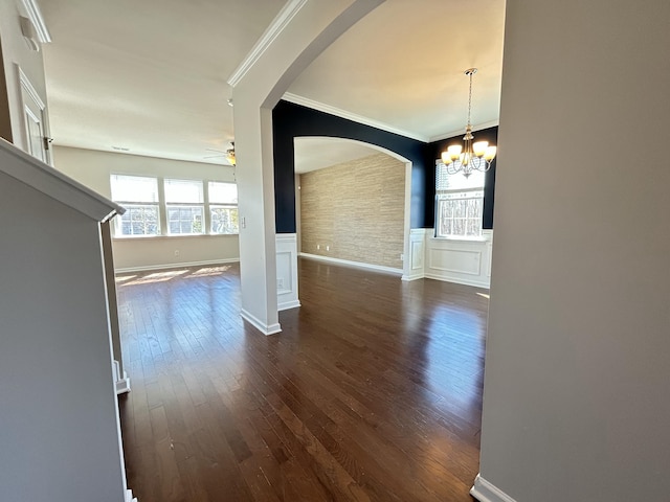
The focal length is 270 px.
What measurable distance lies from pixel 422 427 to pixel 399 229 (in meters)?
4.66

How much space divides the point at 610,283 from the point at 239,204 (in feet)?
10.6

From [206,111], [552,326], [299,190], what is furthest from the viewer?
[299,190]

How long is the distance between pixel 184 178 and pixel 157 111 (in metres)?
3.34

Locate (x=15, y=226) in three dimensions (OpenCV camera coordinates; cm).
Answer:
(-89, -7, 76)

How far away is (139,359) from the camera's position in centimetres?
245

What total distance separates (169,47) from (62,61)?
1179mm

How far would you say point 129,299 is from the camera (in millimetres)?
4223

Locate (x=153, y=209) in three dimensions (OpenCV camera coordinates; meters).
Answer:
(-4.40, -1.00, 6.62)

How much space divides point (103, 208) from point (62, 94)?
4.05 m

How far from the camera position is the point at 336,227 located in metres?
7.64

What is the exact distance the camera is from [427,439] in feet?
5.04

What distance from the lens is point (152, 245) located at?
6578 millimetres

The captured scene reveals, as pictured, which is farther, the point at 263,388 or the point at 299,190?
the point at 299,190

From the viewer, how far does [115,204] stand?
32.7 inches

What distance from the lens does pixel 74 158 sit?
5.74 metres

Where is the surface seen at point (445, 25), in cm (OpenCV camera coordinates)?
(86, -175, 212)

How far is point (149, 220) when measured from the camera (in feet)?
21.6

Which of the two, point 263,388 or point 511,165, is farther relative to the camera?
point 263,388

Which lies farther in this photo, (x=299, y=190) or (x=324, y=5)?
(x=299, y=190)

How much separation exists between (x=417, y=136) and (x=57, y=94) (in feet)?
17.2

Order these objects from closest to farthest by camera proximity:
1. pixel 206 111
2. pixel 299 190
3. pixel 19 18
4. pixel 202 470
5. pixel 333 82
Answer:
pixel 202 470
pixel 19 18
pixel 333 82
pixel 206 111
pixel 299 190

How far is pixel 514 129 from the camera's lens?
1006 millimetres
